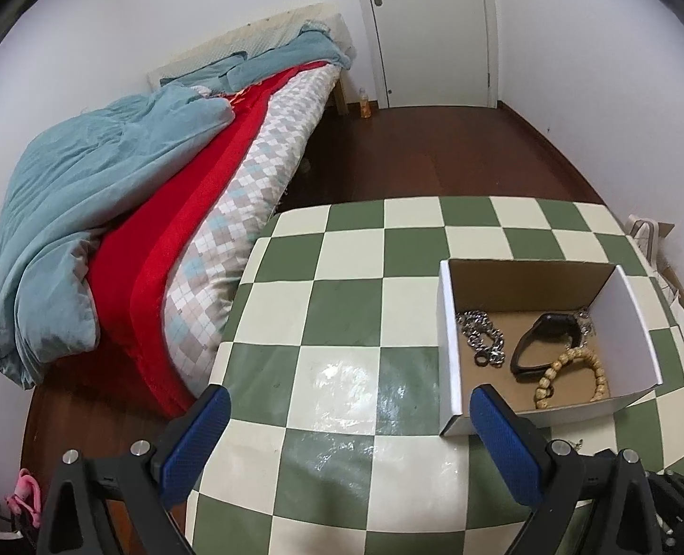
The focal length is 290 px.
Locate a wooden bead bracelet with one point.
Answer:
(572, 374)

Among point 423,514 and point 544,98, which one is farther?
point 544,98

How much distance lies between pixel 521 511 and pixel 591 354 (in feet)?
0.48

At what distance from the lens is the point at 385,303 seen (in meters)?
0.28

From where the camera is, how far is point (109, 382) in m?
0.43

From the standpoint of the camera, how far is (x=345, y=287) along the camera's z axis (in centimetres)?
30.4

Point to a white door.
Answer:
(434, 38)

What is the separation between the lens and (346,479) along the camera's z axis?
0.18 metres

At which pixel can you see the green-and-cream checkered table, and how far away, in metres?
[347, 311], 0.284 metres

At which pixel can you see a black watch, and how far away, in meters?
(548, 343), 0.215 meters

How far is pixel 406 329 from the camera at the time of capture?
25.9cm

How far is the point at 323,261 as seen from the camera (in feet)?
1.10

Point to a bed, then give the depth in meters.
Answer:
[158, 193], 0.475 meters

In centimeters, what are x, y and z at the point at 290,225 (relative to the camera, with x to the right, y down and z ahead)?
(-7.1, -7.3, 39.4)

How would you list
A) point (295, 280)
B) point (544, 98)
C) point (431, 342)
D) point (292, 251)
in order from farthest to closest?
point (544, 98) → point (292, 251) → point (295, 280) → point (431, 342)

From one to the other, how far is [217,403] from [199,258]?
1.030 ft

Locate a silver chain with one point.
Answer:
[482,337]

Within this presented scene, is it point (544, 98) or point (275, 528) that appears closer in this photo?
point (275, 528)

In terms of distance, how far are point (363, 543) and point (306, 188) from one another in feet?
4.33

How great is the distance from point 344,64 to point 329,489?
1948mm

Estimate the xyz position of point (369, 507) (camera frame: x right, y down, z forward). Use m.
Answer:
(0.019, 0.169, 0.164)

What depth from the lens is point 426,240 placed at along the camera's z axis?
32.8cm

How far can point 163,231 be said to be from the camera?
0.38m
